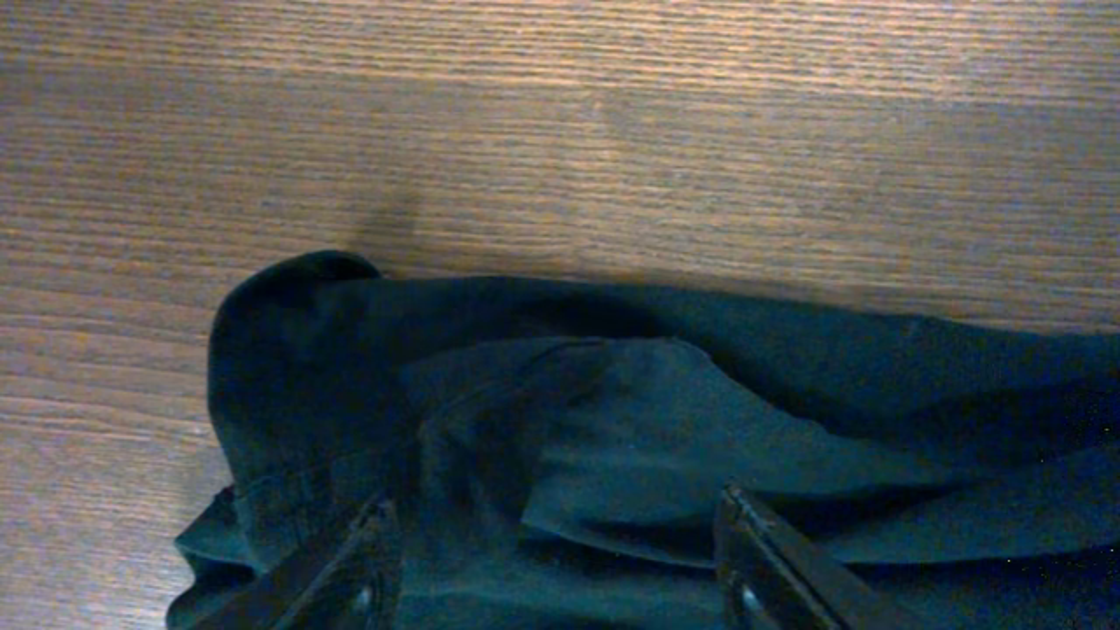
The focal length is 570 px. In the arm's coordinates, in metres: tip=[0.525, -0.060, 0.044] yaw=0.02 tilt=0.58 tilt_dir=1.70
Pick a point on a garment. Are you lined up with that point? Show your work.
Garment: pixel (543, 410)
Where the gripper would land: (570, 476)
Gap right in the picture ≈ -0.006 m
Gap up in the picture ≈ 0.015 m
Picture right, in the arm's axes = (cos(yaw), sin(yaw)) = (cos(0.02), sin(0.02)) = (1.000, 0.020)
Picture up, in the arm's axes = (-sin(yaw), cos(yaw)) = (-0.020, 1.000)
Move = gap right × picture right + gap up × picture up = -0.006 × (1.000, 0.020) + 0.015 × (-0.020, 1.000) = (-0.006, 0.015) m
Target = tip + move = (0.525, -0.060) + (-0.006, 0.015) = (0.519, -0.045) m
Distance to move = √((-0.006)² + 0.015²) = 0.016 m
Lined up (within 0.02 m)? 0.016 < 0.02, so yes
